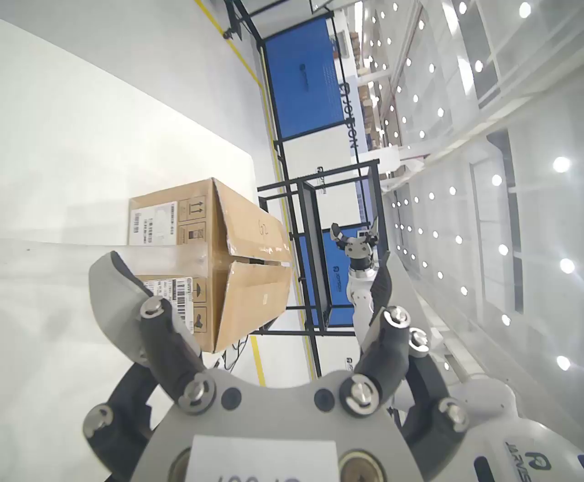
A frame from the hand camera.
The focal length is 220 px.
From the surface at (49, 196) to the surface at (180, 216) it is fifteen centimetres.
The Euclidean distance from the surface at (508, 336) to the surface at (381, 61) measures six hundred six centimetres.
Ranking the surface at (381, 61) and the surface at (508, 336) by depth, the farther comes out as the surface at (381, 61).
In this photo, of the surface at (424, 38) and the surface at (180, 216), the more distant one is the surface at (424, 38).
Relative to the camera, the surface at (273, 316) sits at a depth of forty-six centimetres.
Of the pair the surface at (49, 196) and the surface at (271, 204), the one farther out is the surface at (271, 204).
